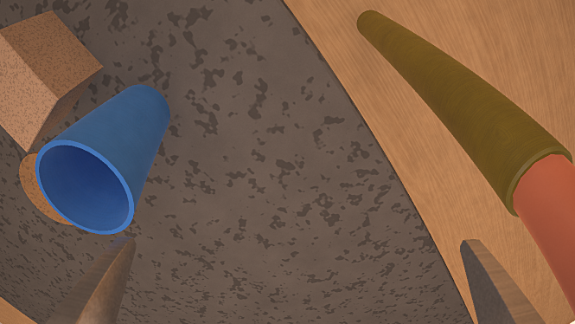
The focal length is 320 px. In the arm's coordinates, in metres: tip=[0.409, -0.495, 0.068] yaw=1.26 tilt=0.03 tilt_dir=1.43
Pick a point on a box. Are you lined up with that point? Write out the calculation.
Box: at (35, 76)
Going straight down, the gripper lands at: (292, 77)
Gap right in the image ≈ -0.156 m
Gap up in the image ≈ 0.036 m
Image right, in the arm's axes = (cos(yaw), sin(yaw)) = (cos(1.26), sin(1.26)) = (0.306, 0.952)
Image up, in the arm's axes = (-sin(yaw), cos(yaw)) = (-0.952, 0.306)
Move = gap right · image right + gap up · image up = -0.156 · (0.306, 0.952) + 0.036 · (-0.952, 0.306) = (-0.082, -0.137) m
New position = tip + move = (0.409, -0.495) + (-0.082, -0.137) = (0.327, -0.632) m
Distance to move = √((-0.082)² + (-0.137)²) = 0.160 m
Lined up (within 0.02 m)? 0.160 ≥ 0.02, so no
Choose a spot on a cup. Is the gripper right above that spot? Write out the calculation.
Cup: at (117, 143)
Going straight down, the gripper lands at: (292, 77)
Gap right in the image ≈ -0.093 m
Gap up in the image ≈ -0.002 m
Image right, in the arm's axes = (cos(yaw), sin(yaw)) = (cos(1.26), sin(1.26)) = (0.306, 0.952)
Image up, in the arm's axes = (-sin(yaw), cos(yaw)) = (-0.952, 0.306)
Move = gap right · image right + gap up · image up = -0.093 · (0.306, 0.952) + (-0.002) · (-0.952, 0.306) = (-0.027, -0.089) m
New position = tip + move = (0.409, -0.495) + (-0.027, -0.089) = (0.382, -0.584) m
Distance to move = √((-0.027)² + (-0.089)²) = 0.093 m
Lined up (within 0.02 m)? 0.093 ≥ 0.02, so no
